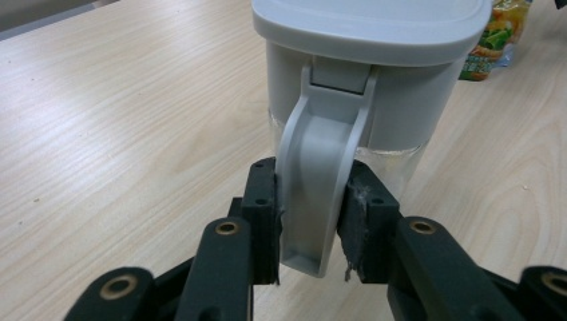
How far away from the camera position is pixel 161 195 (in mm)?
185

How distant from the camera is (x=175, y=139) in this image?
0.218 meters

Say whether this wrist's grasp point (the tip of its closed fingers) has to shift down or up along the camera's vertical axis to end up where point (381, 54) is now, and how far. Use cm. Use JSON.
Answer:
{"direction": "up", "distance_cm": 3.2}

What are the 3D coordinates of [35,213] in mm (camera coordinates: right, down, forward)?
(-155, 33, 179)

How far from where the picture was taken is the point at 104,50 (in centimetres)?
31.8

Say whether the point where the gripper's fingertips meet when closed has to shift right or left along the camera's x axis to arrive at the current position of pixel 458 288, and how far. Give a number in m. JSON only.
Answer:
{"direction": "right", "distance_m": 0.022}

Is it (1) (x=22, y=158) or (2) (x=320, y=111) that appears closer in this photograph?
(2) (x=320, y=111)

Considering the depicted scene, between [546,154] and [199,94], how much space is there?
26.3 cm

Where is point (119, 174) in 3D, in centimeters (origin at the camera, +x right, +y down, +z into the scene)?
(-11.2, 0.9, 19.8)

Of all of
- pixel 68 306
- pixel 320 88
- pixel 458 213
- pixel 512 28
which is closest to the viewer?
pixel 320 88

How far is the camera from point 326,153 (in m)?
0.078

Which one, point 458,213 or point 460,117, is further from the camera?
point 460,117

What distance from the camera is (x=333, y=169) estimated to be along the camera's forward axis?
0.257 feet

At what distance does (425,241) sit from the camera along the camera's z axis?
65 millimetres

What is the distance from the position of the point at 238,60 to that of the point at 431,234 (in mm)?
264

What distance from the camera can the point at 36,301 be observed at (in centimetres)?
14.4

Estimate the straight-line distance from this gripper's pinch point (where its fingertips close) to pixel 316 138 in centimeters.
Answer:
3.7

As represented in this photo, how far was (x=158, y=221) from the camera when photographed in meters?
0.173

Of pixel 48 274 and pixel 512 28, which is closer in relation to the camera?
pixel 48 274

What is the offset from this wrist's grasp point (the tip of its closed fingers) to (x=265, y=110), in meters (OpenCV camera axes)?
(-0.024, -0.049, 0.123)

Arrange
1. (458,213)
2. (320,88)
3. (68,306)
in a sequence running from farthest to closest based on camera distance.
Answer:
(458,213)
(68,306)
(320,88)

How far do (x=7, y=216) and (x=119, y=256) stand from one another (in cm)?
8.5

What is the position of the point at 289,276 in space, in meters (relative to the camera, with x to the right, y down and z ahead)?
(0.003, 0.059, 0.149)

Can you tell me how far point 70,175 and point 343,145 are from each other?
0.204 metres

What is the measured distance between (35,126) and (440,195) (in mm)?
309

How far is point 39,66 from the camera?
0.986ft

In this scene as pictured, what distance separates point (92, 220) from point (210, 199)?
2.81 inches
